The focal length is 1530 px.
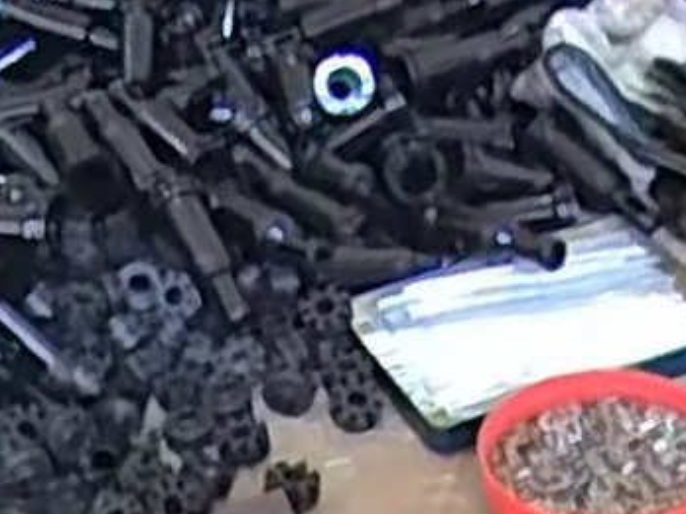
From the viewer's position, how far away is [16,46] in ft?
2.50

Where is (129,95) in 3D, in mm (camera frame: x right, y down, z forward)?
(-93, -71, 664)

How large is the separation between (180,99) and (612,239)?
0.20 metres

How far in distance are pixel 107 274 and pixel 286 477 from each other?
0.13m

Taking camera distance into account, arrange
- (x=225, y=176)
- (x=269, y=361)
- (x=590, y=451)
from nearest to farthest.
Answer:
(x=590, y=451)
(x=269, y=361)
(x=225, y=176)

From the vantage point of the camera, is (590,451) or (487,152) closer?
(590,451)

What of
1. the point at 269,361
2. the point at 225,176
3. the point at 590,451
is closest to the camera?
the point at 590,451

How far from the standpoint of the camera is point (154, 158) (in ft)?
2.06

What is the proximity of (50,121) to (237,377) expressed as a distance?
157mm

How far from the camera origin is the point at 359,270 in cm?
61.9

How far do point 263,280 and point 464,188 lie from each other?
4.06 inches

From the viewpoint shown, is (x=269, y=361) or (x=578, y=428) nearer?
(x=578, y=428)

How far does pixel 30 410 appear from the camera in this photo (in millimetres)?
545

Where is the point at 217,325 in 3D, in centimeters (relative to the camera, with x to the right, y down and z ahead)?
(-4.9, 2.7, 59.1)

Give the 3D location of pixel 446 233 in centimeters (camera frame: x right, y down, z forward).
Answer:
(4.2, -1.0, 63.9)

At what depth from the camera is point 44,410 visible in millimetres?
546

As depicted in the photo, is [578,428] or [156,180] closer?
[578,428]

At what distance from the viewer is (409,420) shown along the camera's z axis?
551 mm

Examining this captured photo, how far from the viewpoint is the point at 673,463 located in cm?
50.2

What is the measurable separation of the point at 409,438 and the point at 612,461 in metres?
0.07

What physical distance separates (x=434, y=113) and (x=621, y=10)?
100mm

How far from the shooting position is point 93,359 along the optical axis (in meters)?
0.57

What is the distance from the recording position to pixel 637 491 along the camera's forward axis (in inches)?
19.65
